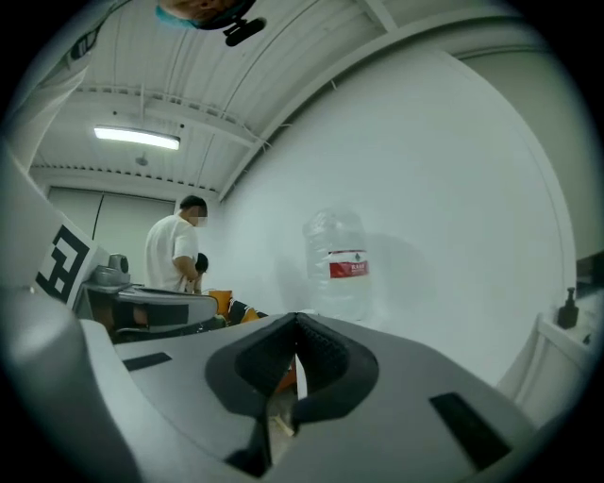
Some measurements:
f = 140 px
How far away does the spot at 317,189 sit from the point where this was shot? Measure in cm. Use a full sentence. The spot at 317,189 appears at a camera distance of 99.8cm.
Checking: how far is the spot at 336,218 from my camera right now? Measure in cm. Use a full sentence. The z-distance from the camera to the spot at 336,218 is 54.9cm.
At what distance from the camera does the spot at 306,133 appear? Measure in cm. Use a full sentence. The distance from the camera to the spot at 306,133 is 115.6cm.
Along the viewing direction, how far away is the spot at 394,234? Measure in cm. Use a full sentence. The distance from the camera to the spot at 394,234 is 60.3cm.
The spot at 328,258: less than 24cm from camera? nope
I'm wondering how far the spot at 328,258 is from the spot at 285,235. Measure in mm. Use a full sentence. Going straight from the spot at 285,235 to the spot at 328,258 covers 746mm.
